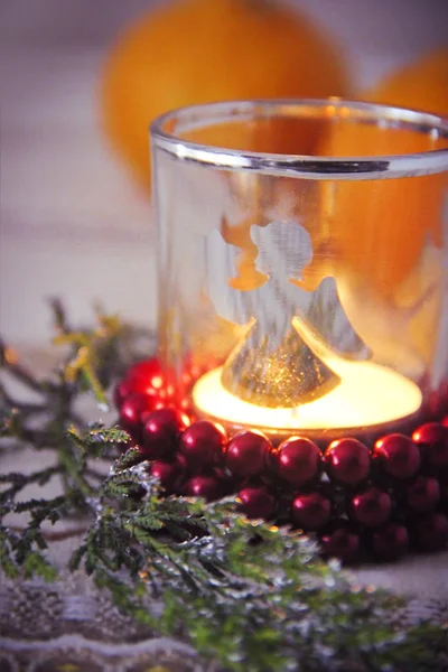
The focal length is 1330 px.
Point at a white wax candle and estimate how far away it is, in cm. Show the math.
Pixel: (325, 412)
Endpoints: (197, 408), (421, 397)
Size in the image = √((421 - 197)² + (408 - 397)²) = 224 px
Actual size ≈ 3.6 cm
Depth = focal length · actual size / size in the image = 1330 · 3.6 / 224 = 21.4 cm
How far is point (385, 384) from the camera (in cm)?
21.5
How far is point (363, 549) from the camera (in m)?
0.206
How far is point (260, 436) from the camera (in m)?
0.205
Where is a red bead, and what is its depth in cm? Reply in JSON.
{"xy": [162, 432], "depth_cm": 21.3}
